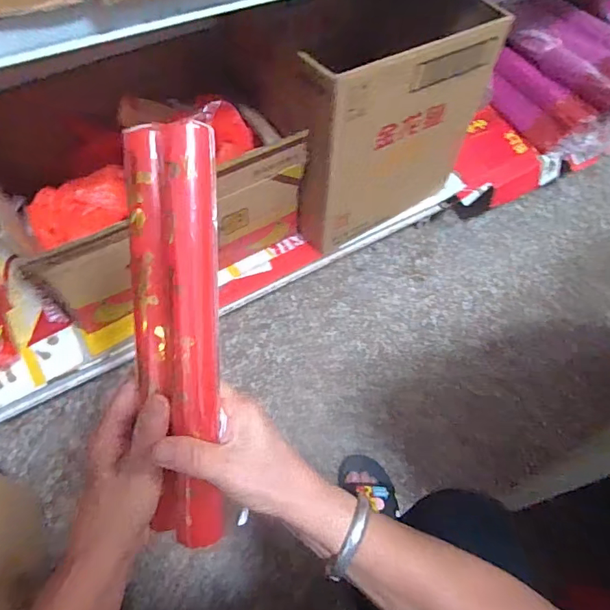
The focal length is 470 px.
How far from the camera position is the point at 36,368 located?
77.4cm

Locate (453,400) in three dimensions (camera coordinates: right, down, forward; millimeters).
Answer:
(291, 187, 918)

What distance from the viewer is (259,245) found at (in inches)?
34.68

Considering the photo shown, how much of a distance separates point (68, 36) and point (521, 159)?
3.034ft

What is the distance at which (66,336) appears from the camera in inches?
31.77

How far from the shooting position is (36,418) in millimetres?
856

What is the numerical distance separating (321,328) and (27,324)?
541mm

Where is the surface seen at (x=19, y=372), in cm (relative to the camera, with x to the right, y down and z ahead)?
(-47.2, 11.2, 77.2)

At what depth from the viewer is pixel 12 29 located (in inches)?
14.86

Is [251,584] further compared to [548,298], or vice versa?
[548,298]

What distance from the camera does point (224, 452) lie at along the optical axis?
31.0 cm

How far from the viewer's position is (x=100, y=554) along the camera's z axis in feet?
0.968

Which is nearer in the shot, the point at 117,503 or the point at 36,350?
the point at 117,503

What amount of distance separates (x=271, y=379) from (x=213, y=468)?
0.618m

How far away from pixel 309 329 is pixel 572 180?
72.9 centimetres

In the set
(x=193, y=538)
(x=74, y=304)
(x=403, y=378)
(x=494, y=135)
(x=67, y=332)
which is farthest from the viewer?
(x=494, y=135)

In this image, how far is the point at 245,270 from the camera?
870 millimetres

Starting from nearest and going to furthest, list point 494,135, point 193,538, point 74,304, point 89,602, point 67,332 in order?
point 89,602
point 193,538
point 74,304
point 67,332
point 494,135

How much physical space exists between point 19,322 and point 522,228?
1.053 m

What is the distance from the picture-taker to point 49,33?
392 mm

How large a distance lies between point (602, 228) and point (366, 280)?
1.831 feet

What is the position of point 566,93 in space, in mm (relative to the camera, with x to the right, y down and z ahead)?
(521, -422, 930)

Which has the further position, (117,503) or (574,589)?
(574,589)
